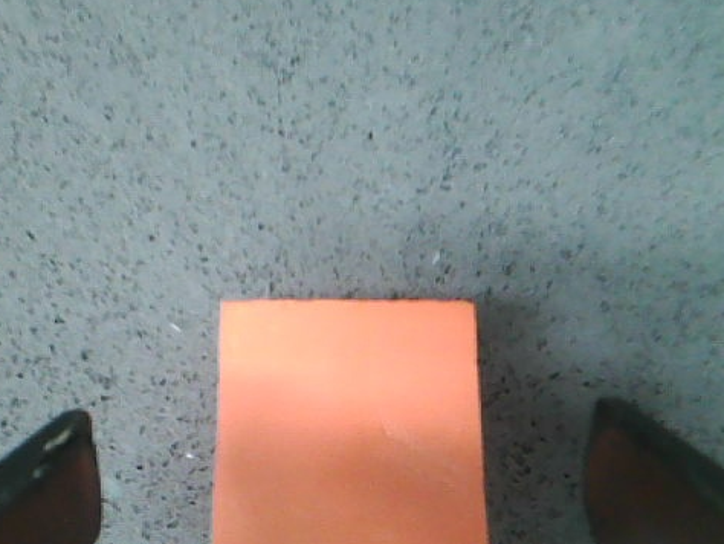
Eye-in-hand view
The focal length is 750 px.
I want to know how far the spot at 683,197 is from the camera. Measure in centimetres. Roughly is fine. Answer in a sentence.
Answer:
I'd say 26 centimetres.
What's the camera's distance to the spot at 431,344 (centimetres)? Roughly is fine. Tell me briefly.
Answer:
Maybe 17 centimetres.
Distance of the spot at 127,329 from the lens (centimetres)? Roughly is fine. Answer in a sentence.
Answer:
I'd estimate 23 centimetres.
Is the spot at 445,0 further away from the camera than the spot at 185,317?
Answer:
Yes.
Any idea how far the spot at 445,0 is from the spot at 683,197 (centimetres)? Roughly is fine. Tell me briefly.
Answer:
Close to 11 centimetres.
